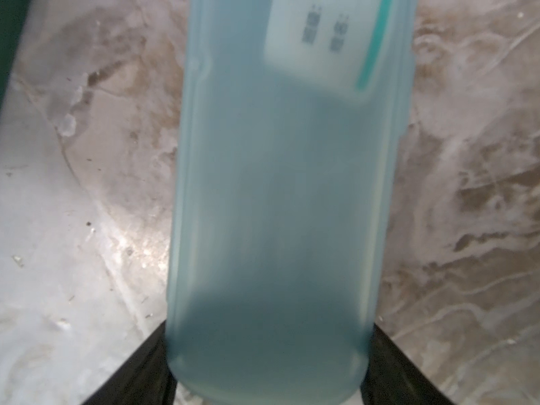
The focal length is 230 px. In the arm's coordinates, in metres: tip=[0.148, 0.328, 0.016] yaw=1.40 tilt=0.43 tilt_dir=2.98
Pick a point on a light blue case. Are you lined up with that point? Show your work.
Light blue case: at (297, 55)
Spot straight below the gripper: (270, 325)
Gap right in the picture ~ 0.010 m
Gap up in the picture ~ 0.102 m
Picture right, in the arm's axes = (cos(yaw), sin(yaw)) = (cos(1.40), sin(1.40)) = (0.170, 0.985)
Picture up, in the arm's axes = (-sin(yaw), cos(yaw)) = (-0.985, 0.170)
Move = gap right * picture right + gap up * picture up = 0.010 * (0.170, 0.985) + 0.102 * (-0.985, 0.170) = (-0.099, 0.027) m
Goal = tip + move = (0.148, 0.328) + (-0.099, 0.027) = (0.049, 0.355) m
Length of the move = sqrt((-0.099)**2 + 0.027**2) = 0.103 m
Lined up (within 0.02 m)? 0.103 >= 0.02, so no
